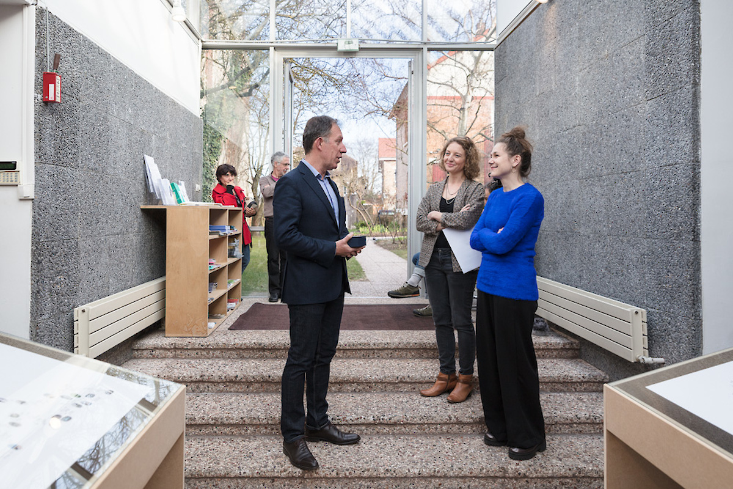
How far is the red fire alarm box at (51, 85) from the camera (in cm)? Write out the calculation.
Endpoints: (52, 72), (51, 102)
True size ≈ 15.7 cm
Apparent size = √((52 - 51)² + (102 - 72)²) = 30 px
Focal length ≈ 440 px
Distance = focal length · true size / apparent size = 440 · 15.7 / 30 = 230.3 cm
